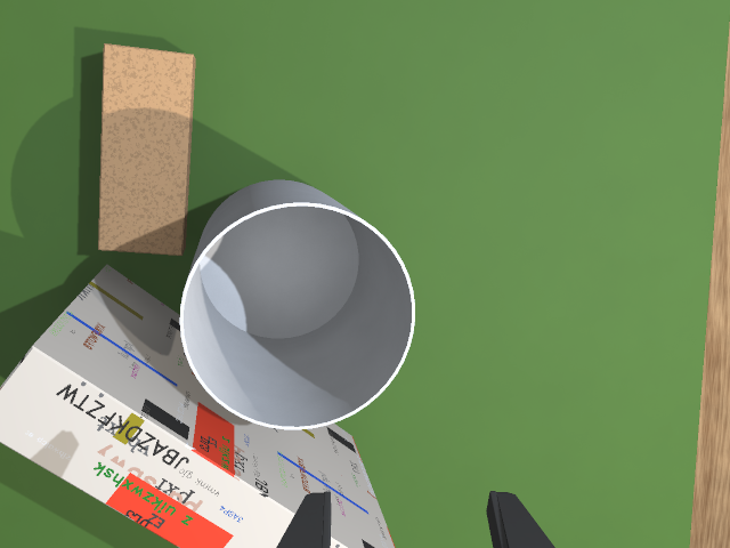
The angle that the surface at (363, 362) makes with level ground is 90°.
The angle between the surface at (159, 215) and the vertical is 90°.
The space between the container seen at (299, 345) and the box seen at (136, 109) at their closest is 0.8 cm.
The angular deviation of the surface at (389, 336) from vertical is 0°.
